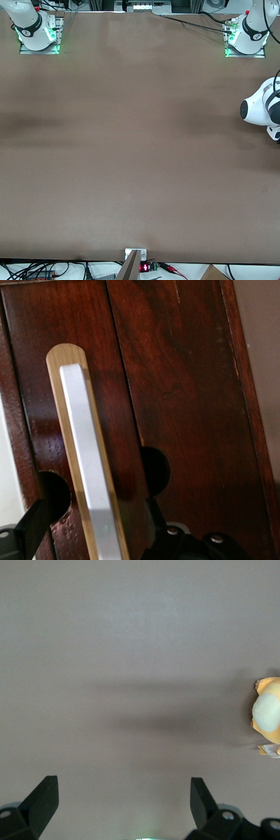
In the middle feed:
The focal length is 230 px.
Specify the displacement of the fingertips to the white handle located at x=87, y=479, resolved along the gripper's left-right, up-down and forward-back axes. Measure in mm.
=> left: 2, up: 22 and back: 22
